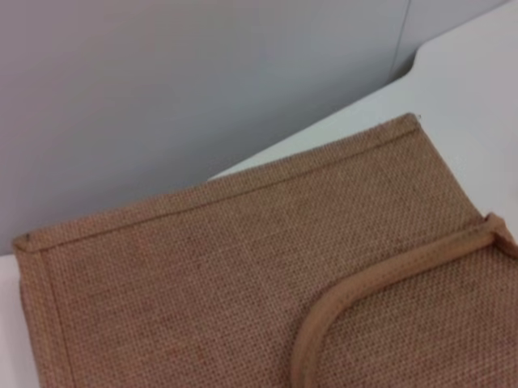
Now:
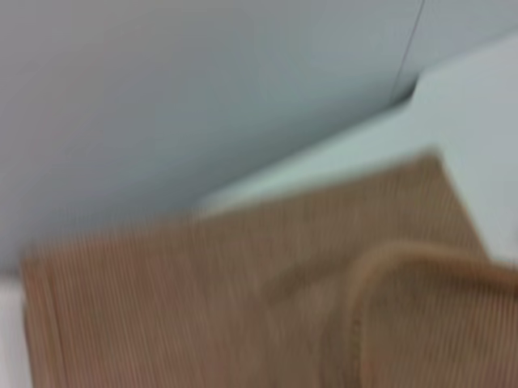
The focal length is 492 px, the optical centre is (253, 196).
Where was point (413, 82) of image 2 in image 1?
[412, 56]
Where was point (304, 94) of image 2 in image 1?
[304, 72]
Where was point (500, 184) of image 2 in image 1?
[500, 150]
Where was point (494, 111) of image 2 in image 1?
[492, 81]
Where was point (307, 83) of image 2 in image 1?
[307, 62]
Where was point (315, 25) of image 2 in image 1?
[311, 3]
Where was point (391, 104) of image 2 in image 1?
[390, 80]
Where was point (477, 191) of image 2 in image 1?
[478, 158]
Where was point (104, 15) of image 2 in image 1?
out of view
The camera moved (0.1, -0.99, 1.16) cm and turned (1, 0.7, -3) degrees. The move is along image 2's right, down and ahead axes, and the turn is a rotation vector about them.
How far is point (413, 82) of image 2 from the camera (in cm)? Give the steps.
Same point in image 1: (412, 56)
Lens distortion: small
With the camera's turn undone = (412, 56) rotated by (-1, -0.7, 3) degrees = (411, 74)
Parallax in y = 74 − 82 = -8 px, too small to triangulate
Estimated depth ≈ 45.3 cm
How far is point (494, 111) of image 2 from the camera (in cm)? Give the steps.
Same point in image 1: (492, 81)
Lens distortion: small
With the camera's turn undone = (492, 81) rotated by (-1, -0.7, 3) degrees = (489, 103)
Parallax in y = 103 − 111 = -8 px, too small to triangulate
Estimated depth ≈ 41.7 cm
